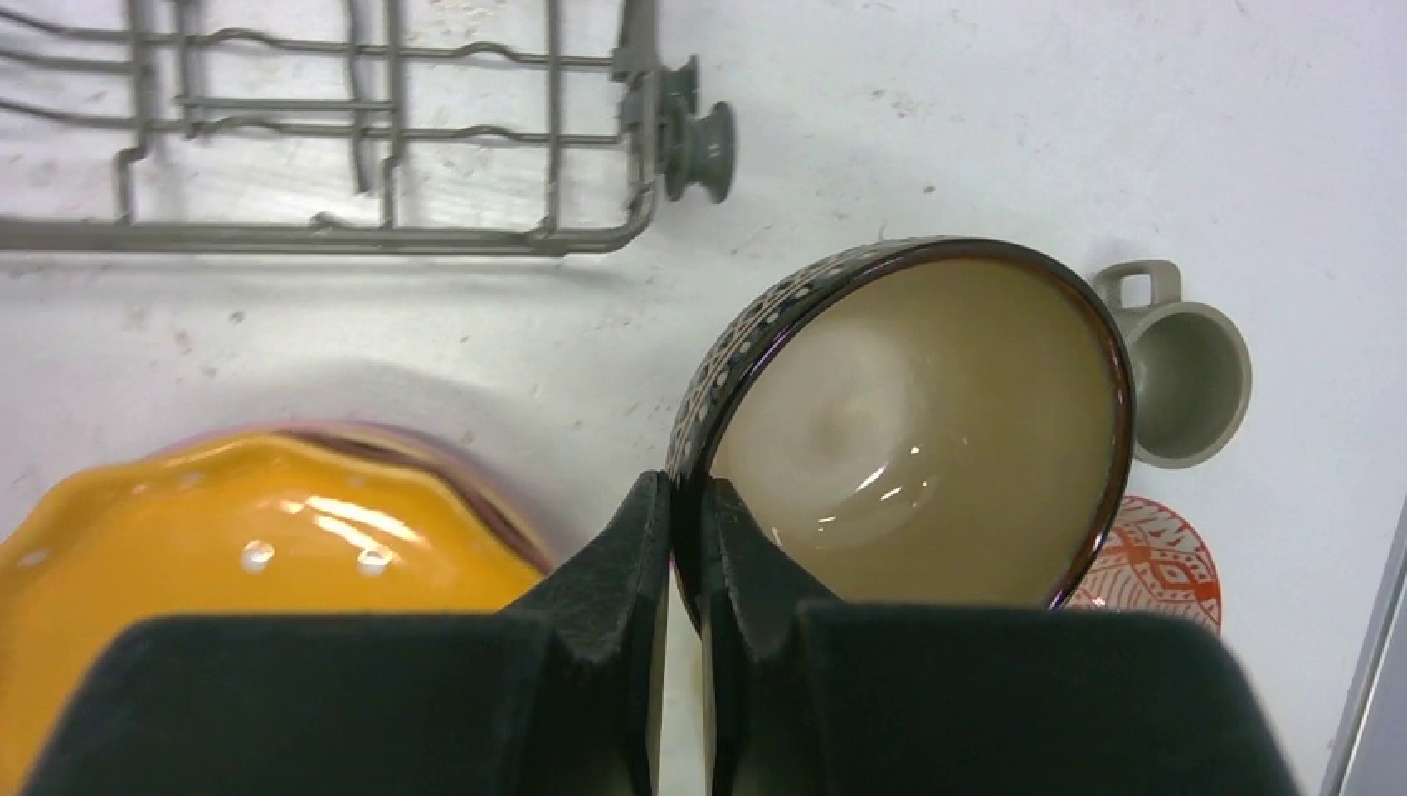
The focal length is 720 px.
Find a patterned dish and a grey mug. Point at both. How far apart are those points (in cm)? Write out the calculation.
Patterned dish: at (1165, 564), depth: about 30.9 cm
Grey mug: at (1180, 380), depth: about 31.1 cm
Gap across the image: about 8.0 cm
Depth gap = 31.1 - 30.9 = 0.2 cm
Straight-line distance = sqrt(gap across the image^2 + depth gap^2) = sqrt(8.0^2 + 0.2^2) = 8.0 cm
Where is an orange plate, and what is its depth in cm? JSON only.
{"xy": [249, 546], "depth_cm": 22.9}
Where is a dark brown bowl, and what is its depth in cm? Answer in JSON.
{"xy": [929, 431], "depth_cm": 19.6}
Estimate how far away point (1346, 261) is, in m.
0.357
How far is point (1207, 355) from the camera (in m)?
0.299
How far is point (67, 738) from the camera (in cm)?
3.0
